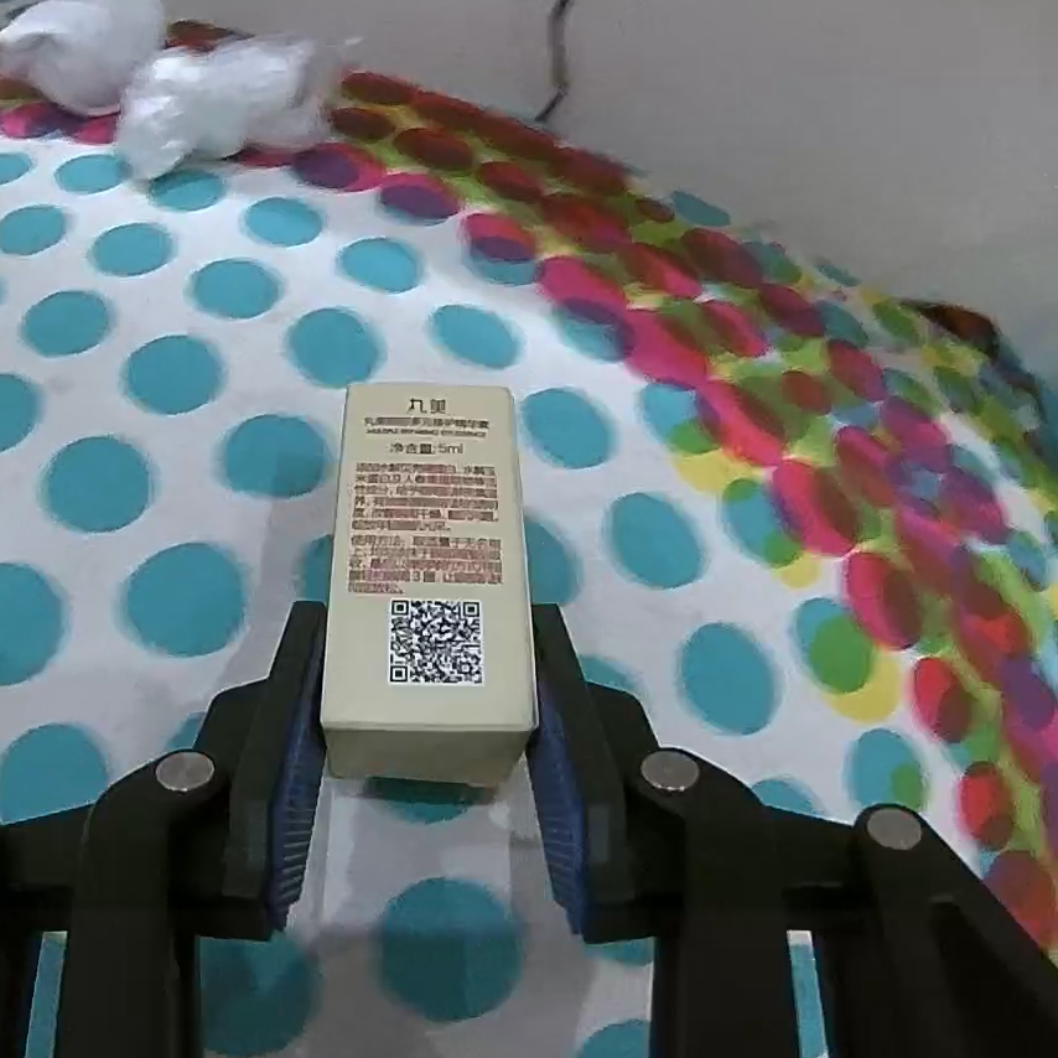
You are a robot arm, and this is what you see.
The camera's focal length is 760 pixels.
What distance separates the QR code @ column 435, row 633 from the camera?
103 millimeters
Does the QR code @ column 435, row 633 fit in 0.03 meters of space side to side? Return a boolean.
true
